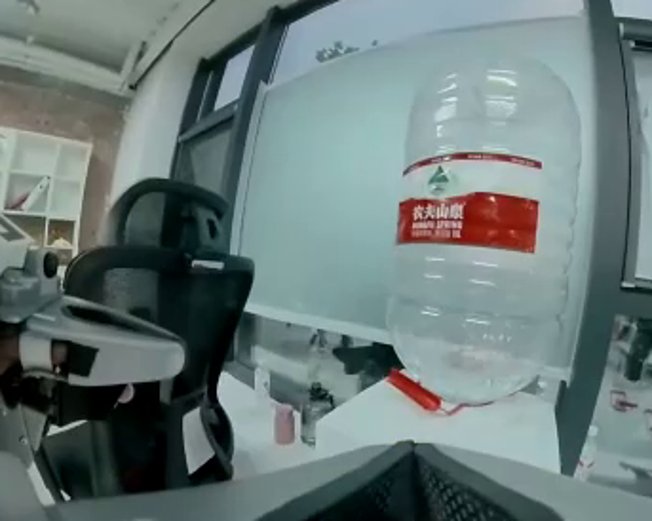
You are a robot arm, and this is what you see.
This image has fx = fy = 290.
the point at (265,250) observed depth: 56.7 in
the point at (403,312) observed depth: 13.0 in
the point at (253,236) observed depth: 59.7 in
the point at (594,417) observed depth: 18.0 in
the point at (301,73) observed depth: 56.0 in
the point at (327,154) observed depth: 47.7 in
